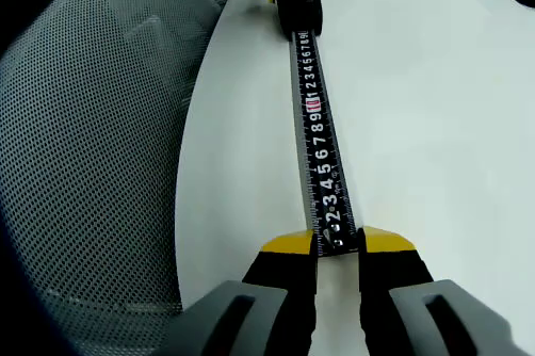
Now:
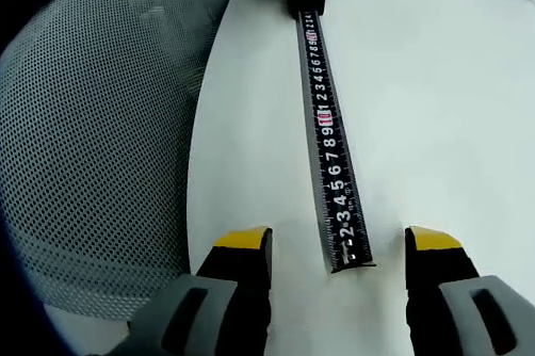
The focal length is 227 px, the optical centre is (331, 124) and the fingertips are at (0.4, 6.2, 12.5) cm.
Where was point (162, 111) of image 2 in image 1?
[150, 129]
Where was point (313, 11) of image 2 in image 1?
[310, 30]
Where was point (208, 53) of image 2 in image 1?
[197, 71]
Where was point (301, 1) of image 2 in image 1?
[294, 17]
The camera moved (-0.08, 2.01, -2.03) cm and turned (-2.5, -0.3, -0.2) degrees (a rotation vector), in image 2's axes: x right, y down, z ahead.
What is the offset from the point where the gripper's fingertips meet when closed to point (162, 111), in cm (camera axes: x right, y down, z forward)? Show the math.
Match in image 1: (150, 129)
Lens distortion: too large to triangulate
Estimated depth ≈ 17.3 cm
Right of the camera ≈ -16.2 cm
Down from the camera ≈ -1.3 cm
From the fingertips = (right, down, depth) − fingertips = (-16.2, -1.3, 17.3) − (0.4, 6.2, 12.5) = (-16.6, -7.5, 4.8) cm
If I closed now, would that point be between the fingertips? no
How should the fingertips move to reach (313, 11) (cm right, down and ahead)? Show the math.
Match in image 1: (310, 30)
Lens distortion: too large to triangulate
Estimated depth ≈ 23.7 cm
Right of the camera ≈ -2.1 cm
Down from the camera ≈ -13.0 cm
From the fingertips = (right, down, depth) − fingertips = (-2.1, -13.0, 23.7) − (0.4, 6.2, 12.5) = (-2.5, -19.2, 11.2) cm
If I closed now, would that point be between the fingertips? no
